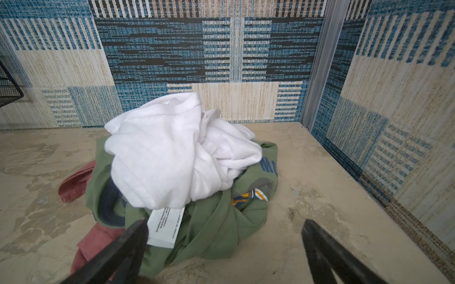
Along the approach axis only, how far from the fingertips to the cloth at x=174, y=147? 2.5 inches.
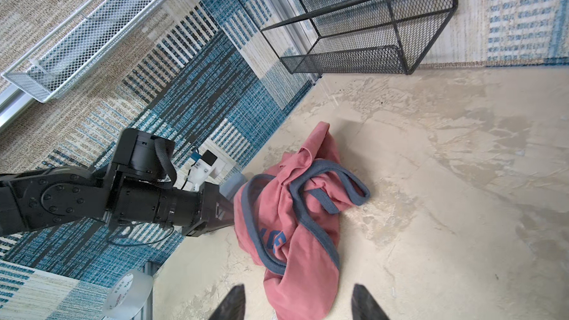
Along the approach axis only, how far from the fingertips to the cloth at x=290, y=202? 8.1 inches.
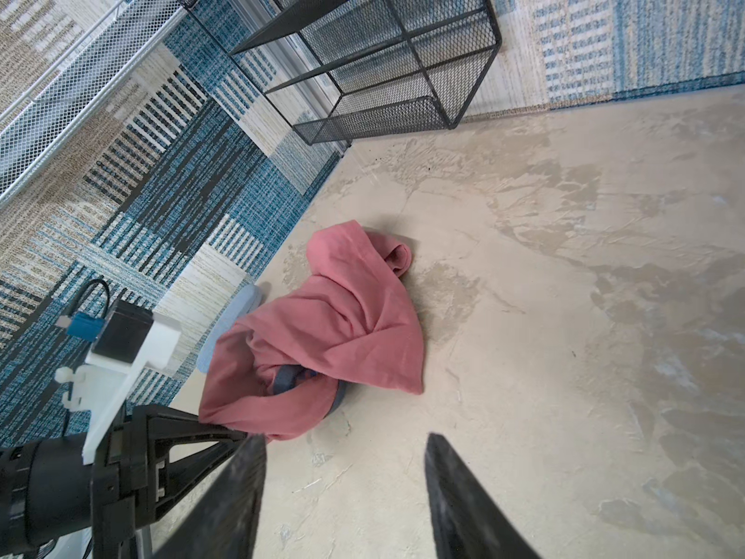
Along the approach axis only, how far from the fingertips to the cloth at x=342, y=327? 7.8 inches.
